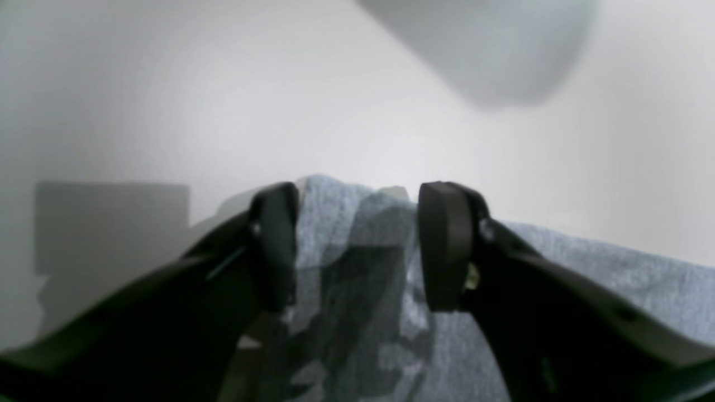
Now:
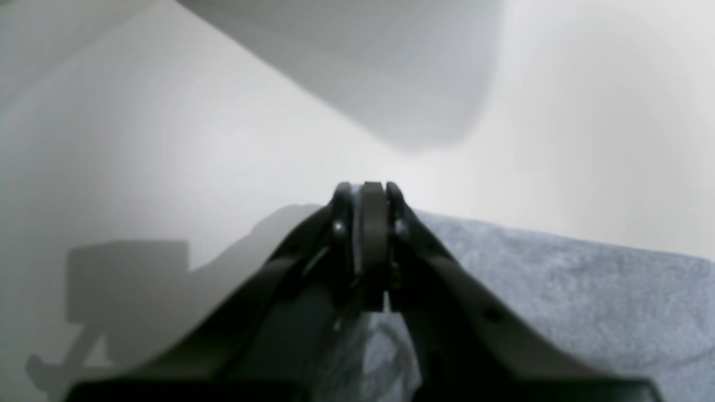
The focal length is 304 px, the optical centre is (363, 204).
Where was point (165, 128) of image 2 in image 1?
[169, 41]
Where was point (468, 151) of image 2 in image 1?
[546, 115]
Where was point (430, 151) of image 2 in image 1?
[502, 110]
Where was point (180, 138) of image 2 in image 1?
[189, 57]
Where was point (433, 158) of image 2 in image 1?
[503, 120]
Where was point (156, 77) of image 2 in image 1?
out of view
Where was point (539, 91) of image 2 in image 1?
[635, 52]
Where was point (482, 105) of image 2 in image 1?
[568, 60]
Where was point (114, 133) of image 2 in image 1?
[100, 41]
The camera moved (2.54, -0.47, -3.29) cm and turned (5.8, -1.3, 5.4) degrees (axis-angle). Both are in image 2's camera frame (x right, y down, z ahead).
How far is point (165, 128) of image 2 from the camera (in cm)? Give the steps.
Same point in image 1: (169, 41)
Lens distortion: small
With the camera's turn undone = (169, 41) rotated by (-5.8, 1.3, -5.4) degrees = (175, 98)
Disparity in y = 98 - 128 = -30 px
Pixels from centre = 98 - 204 = -106 px
Depth = (focal length * move down - pixels from centre * move ahead) / disparity = (304 * (-0.47) - (-106) * (-3.29)) / (-30) = (-142.88 - 348.74) / (-30) = -491.62 / (-30) = 16.4 cm
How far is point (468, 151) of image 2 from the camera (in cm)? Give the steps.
Same point in image 1: (546, 115)
Lens distortion: small
With the camera's turn undone = (546, 115) rotated by (-5.8, 1.3, -5.4) degrees = (543, 130)
Disparity in x = 543 - 468 = 75 px
Pixels from centre = 543 - 363 = 180 px
Depth = (focal length * move right - pixels from centre * move ahead) / disparity = (304 * 2.54 - 180 * (-3.29)) / 75 = (772.16 - (-592.2)) / 75 = 1364.36 / 75 = 18.2 cm
